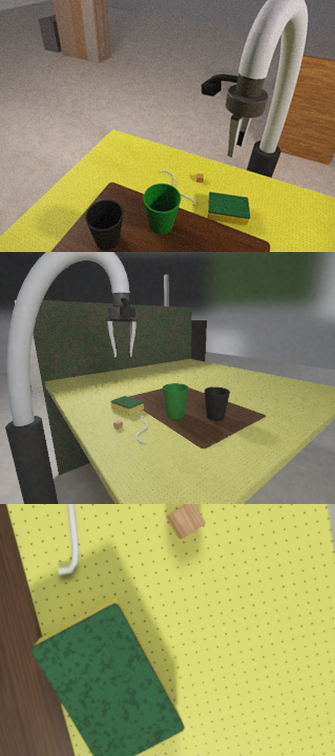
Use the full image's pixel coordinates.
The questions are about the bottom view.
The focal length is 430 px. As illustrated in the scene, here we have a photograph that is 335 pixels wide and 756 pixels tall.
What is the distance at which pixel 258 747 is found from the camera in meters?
0.356

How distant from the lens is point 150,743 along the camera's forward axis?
308 mm

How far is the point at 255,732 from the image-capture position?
0.354m

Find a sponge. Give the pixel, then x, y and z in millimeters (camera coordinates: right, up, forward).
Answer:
[108,685], at (-41, -38, 296)

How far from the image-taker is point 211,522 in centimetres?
31.7

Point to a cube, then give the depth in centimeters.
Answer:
(185, 520), 29.5 centimeters

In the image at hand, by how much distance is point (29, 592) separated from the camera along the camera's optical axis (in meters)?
0.307

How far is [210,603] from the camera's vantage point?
0.328 meters

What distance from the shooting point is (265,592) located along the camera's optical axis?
1.090 feet

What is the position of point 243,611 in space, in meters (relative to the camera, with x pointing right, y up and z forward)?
(0.058, 0.014, 0.333)

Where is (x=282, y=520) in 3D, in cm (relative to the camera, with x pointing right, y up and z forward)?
(8.5, 8.1, 32.3)

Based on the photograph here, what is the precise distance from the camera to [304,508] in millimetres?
324
